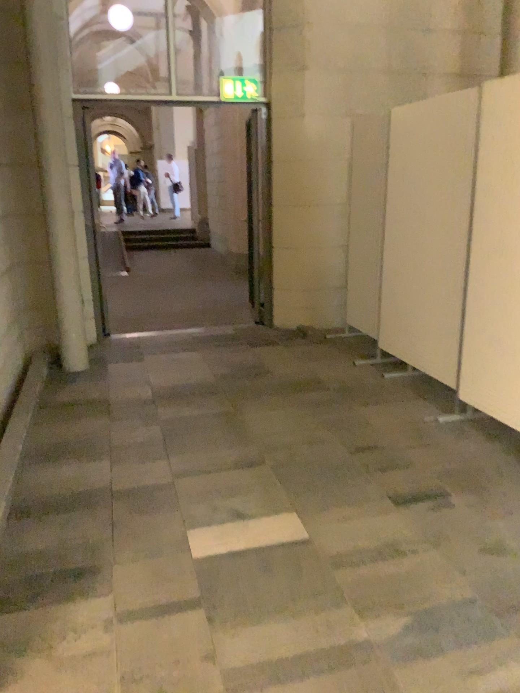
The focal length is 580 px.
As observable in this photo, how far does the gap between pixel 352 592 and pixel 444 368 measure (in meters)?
2.07

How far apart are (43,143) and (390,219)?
9.02ft

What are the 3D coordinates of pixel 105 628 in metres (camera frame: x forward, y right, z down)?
(1.95, -0.52, 0.98)

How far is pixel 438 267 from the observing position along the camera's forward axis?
12.3 ft

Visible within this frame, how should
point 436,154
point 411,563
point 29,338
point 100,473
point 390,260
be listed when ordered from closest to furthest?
point 411,563 → point 100,473 → point 436,154 → point 390,260 → point 29,338

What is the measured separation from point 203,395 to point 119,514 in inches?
59.9

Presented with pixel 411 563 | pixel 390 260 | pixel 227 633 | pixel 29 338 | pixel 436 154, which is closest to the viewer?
pixel 227 633

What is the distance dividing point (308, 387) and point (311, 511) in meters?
1.63

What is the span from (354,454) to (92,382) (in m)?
2.21

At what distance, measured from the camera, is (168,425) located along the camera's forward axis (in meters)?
3.59

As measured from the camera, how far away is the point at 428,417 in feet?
11.9

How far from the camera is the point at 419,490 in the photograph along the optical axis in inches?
109

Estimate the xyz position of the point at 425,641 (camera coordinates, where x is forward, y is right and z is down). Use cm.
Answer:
(188, 54, 99)

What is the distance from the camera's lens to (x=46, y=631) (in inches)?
76.6

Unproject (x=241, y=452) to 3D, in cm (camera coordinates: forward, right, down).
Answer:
(321, -10, 63)

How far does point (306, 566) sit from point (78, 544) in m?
0.95

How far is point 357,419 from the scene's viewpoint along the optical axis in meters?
3.62

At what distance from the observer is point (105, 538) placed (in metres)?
2.45

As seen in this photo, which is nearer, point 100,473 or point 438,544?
point 438,544

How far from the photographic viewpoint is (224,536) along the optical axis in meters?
2.45

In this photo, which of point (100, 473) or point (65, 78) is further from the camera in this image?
point (65, 78)

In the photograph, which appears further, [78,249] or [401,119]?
[78,249]

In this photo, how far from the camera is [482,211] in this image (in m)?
3.19
